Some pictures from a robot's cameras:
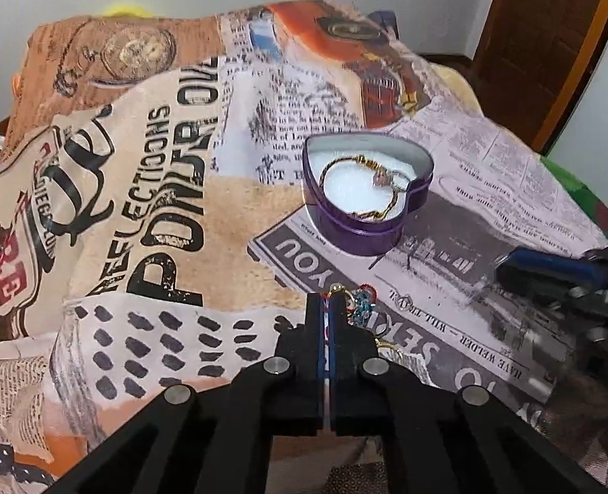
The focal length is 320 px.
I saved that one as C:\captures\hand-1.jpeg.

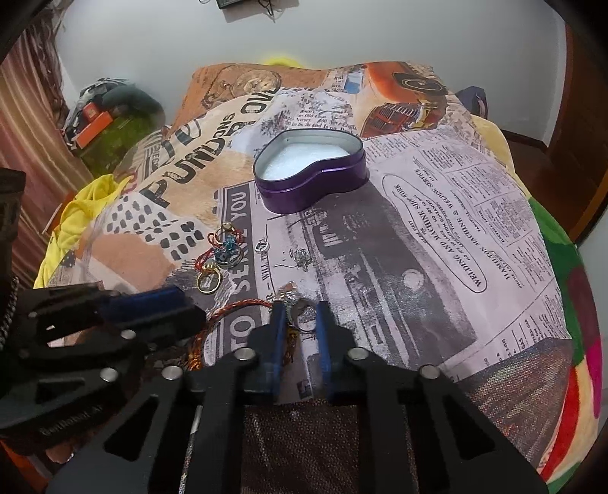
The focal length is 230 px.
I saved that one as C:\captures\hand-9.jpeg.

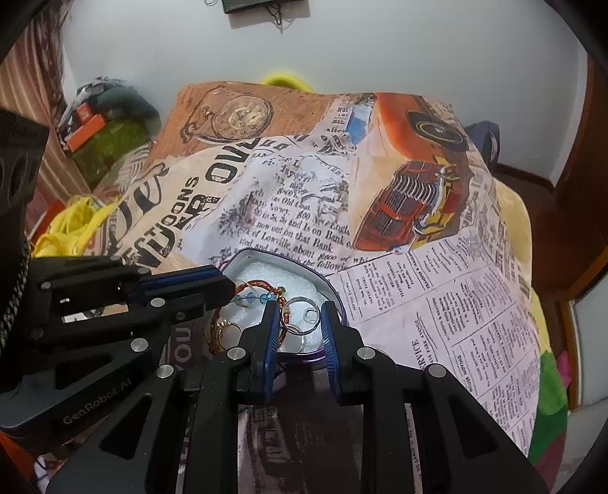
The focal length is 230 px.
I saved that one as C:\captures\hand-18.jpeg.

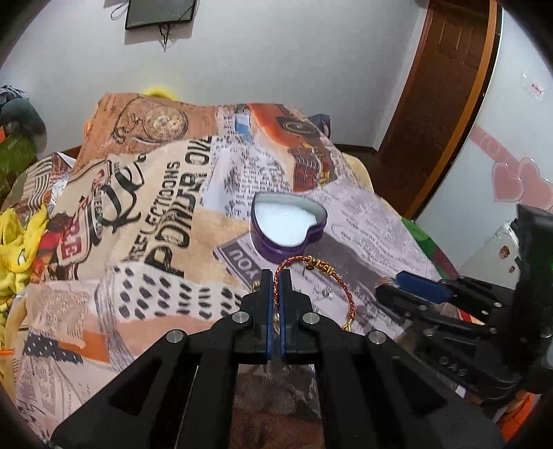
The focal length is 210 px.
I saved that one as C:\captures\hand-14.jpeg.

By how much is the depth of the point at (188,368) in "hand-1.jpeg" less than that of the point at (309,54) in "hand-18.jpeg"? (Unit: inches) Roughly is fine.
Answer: 29 inches
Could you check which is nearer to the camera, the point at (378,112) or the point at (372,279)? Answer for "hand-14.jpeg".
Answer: The point at (372,279)
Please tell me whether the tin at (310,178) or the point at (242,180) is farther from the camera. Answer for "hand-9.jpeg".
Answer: The point at (242,180)
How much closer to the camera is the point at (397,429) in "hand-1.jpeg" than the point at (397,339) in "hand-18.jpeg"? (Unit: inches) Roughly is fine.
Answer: 3 inches
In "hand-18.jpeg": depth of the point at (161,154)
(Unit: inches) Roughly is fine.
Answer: 17 inches
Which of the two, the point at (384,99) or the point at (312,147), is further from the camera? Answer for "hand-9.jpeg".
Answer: The point at (384,99)
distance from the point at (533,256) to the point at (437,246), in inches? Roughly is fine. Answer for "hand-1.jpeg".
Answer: 3 inches
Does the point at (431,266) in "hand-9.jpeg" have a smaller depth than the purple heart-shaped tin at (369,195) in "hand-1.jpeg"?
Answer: Yes
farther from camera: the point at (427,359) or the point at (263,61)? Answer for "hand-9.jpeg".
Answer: The point at (263,61)
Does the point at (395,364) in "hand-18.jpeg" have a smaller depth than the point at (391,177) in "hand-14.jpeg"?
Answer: Yes
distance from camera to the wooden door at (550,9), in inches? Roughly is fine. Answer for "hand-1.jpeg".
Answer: 38 inches
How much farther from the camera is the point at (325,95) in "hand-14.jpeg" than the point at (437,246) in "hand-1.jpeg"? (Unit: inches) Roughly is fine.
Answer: 49 inches
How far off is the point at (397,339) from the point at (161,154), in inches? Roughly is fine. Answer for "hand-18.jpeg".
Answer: 22 inches
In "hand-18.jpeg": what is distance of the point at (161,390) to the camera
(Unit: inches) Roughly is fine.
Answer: 2 inches
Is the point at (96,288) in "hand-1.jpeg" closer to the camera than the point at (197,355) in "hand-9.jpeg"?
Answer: No
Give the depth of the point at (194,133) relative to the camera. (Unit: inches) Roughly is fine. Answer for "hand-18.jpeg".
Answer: 16 inches
